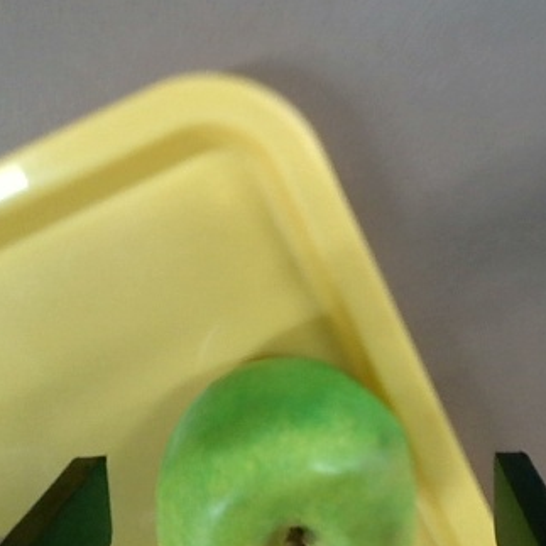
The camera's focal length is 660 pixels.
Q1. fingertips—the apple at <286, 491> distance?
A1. 0.010 m

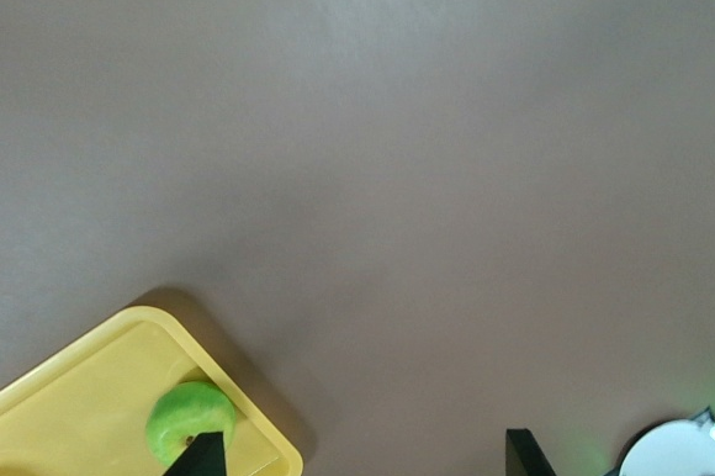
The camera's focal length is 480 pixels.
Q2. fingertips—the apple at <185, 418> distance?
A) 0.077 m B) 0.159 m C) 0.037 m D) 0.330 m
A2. D

